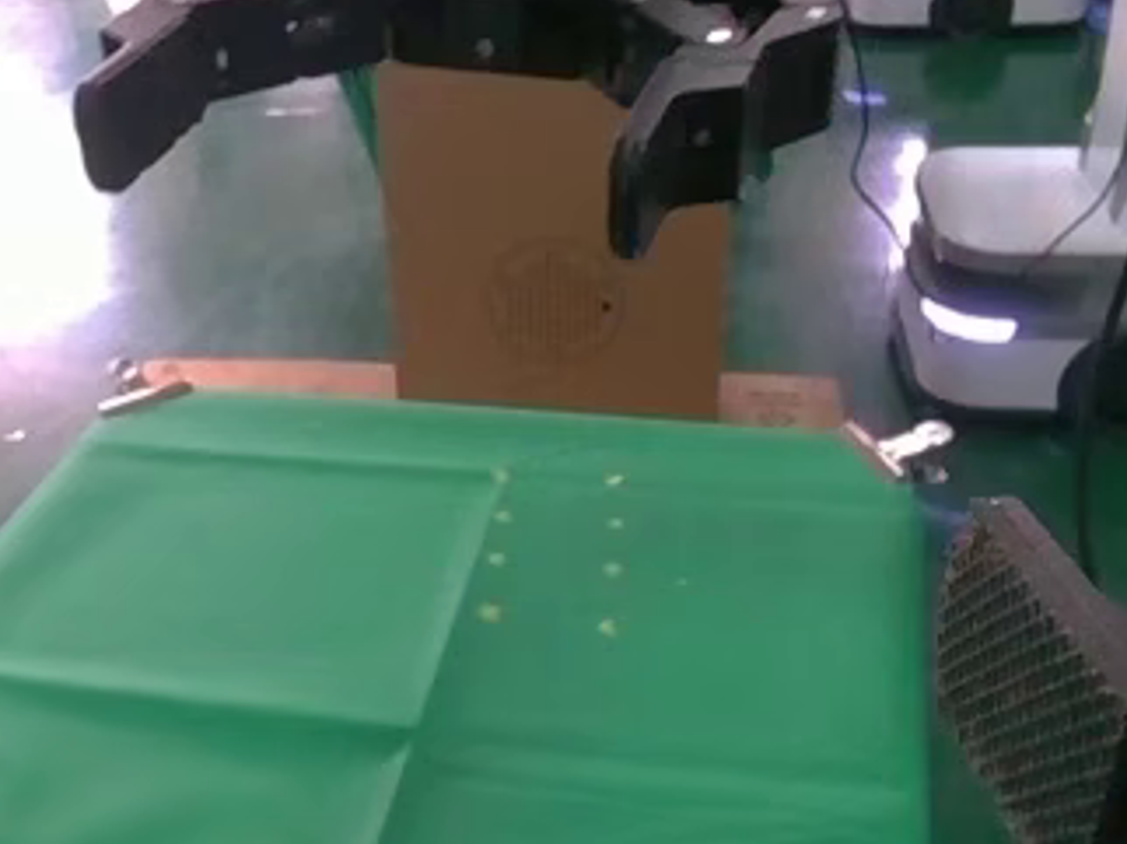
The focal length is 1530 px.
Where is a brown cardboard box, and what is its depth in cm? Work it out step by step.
Position in the image: (540, 323)
Opposite edges: (389, 230), (728, 254)
Apparent span = √((728 - 389)² + (254 - 230)²) = 340 px
Actual span ≈ 35.5 cm
Distance = focal length × actual span / apparent span = 1530 × 35.5 / 340 = 159.8 cm
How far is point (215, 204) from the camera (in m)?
2.98
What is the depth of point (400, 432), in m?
1.05
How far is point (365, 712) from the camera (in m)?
0.82
